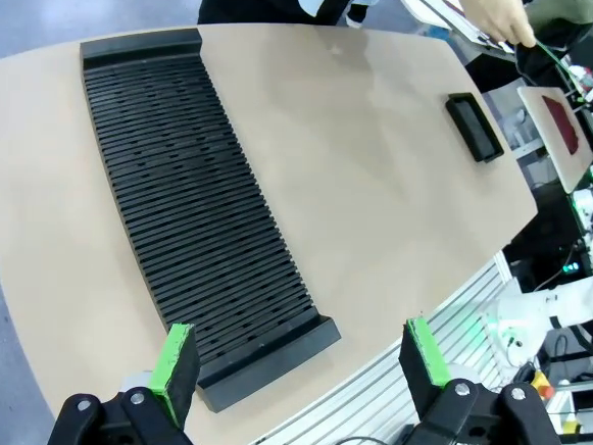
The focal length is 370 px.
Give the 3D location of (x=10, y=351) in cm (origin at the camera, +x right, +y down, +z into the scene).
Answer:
(-94.4, 42.1, 90.5)

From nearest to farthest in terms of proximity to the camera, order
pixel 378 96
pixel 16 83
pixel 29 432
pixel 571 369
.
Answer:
pixel 16 83 → pixel 378 96 → pixel 29 432 → pixel 571 369

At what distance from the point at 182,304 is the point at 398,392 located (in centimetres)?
51.4

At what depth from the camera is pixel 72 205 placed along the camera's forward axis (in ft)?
1.191

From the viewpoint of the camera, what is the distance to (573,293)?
0.722 metres

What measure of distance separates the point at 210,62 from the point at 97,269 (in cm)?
35.0

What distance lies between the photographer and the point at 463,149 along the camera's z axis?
800 millimetres

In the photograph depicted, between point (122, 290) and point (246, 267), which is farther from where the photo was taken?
point (246, 267)

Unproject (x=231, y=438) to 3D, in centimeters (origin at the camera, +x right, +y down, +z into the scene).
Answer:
(-7.5, 24.3, 36.5)

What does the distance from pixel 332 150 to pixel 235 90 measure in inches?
7.09

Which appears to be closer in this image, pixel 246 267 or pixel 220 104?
pixel 246 267

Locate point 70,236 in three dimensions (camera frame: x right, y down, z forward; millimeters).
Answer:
(-246, 14, 353)

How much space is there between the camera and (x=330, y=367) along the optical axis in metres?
0.458

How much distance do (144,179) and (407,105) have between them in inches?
22.41

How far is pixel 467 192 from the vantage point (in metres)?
0.750

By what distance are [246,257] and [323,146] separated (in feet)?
0.795

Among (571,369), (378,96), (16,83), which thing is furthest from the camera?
(571,369)

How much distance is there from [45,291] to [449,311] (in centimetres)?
81.2

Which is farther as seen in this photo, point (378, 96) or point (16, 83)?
point (378, 96)

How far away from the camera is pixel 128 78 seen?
0.424m

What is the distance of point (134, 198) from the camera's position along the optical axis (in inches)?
15.22

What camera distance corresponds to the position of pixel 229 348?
0.380m

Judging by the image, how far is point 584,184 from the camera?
5.799ft
